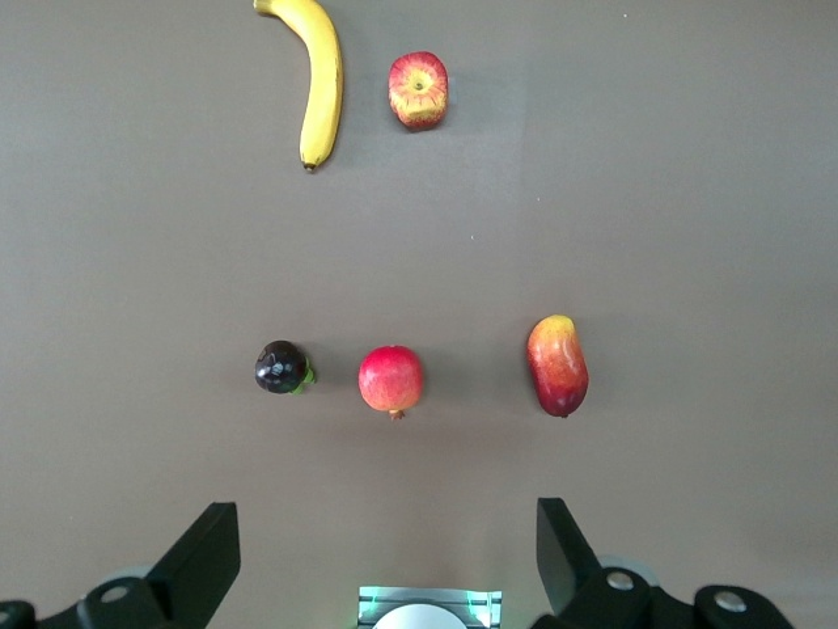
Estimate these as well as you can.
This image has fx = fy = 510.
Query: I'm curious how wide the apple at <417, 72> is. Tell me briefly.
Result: The true width of the apple at <417, 72> is 6.0cm.
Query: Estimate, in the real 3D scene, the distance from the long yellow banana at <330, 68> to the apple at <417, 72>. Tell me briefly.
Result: The straight-line distance between the long yellow banana at <330, 68> and the apple at <417, 72> is 9.7cm.
